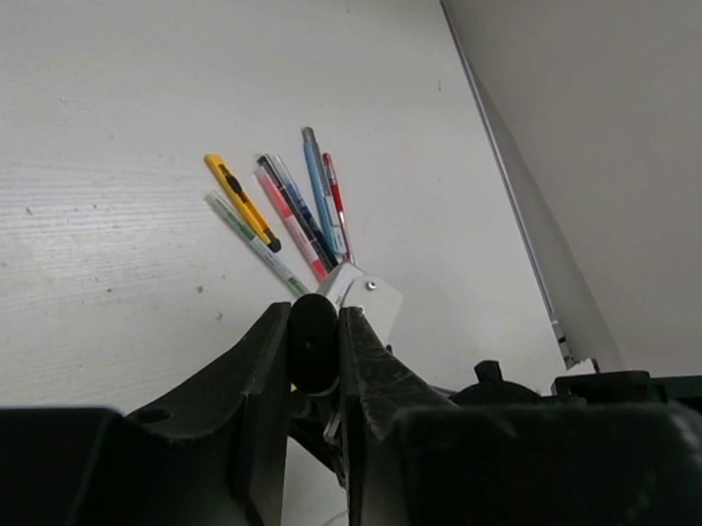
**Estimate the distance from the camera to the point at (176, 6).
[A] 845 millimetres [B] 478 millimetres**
B

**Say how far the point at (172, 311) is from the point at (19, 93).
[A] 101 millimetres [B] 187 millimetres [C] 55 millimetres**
B

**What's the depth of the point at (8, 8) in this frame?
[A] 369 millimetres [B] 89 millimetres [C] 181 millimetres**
A

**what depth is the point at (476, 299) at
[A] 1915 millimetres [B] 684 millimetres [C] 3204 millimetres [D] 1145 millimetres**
B

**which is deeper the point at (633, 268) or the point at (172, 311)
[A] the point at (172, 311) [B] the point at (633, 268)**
B

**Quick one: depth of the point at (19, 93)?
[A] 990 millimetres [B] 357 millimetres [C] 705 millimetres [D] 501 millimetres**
B

